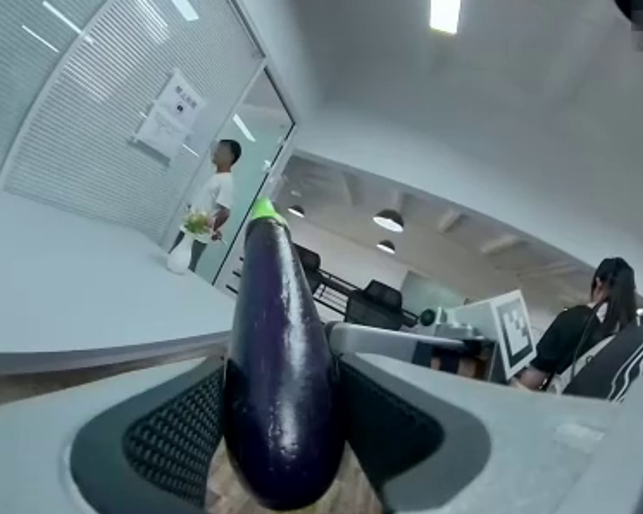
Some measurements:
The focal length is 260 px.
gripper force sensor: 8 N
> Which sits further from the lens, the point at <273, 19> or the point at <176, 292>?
The point at <273, 19>.
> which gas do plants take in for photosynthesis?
Carbon dioxide
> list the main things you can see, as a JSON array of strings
["eggplant", "gripper fingers", "white table", "vase with flowers", "person in white shirt", "person with long dark hair", "glass partition", "paper signs", "black-and-white marker", "pendant lamps", "ceiling lights"]
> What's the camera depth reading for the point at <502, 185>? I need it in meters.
2.32 metres.
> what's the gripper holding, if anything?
It's holding a dark purple eggplant.
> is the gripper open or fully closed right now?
It's partly open, with its jaws closed around an object.
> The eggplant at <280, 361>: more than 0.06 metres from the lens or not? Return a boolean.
True
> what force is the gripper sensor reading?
8 N
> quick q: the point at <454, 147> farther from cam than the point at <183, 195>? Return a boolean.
True
